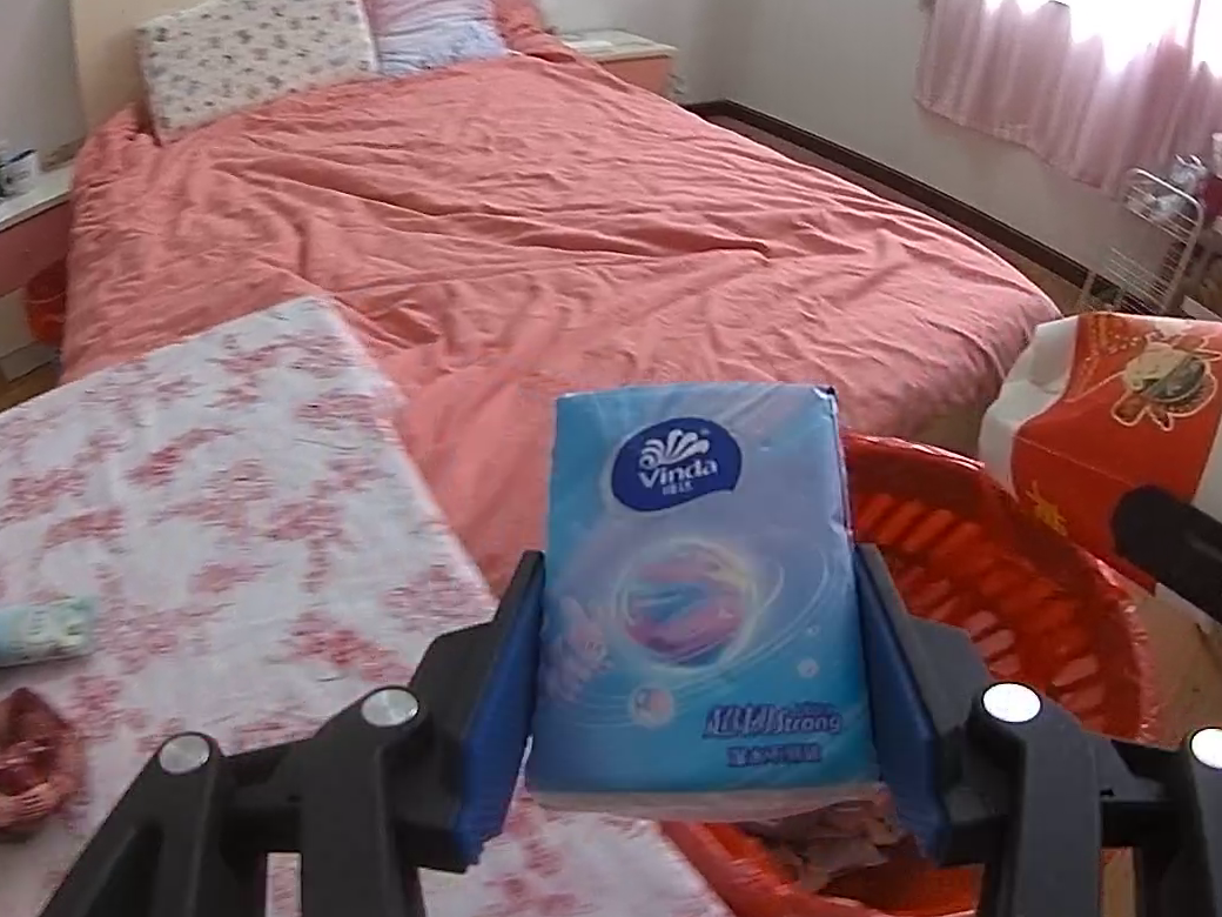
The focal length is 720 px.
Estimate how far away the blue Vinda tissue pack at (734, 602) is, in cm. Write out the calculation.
Actual size ≈ 4.8 cm
Endpoints: (543, 607), (858, 599)
Apparent size = √((858 − 543)² + (607 − 599)²) = 315 px
Distance = focal length × actual size / apparent size = 720 × 4.8 / 315 = 11.0 cm
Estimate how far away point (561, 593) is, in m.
0.106
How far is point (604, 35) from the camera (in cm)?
243.2
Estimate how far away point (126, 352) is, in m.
0.789
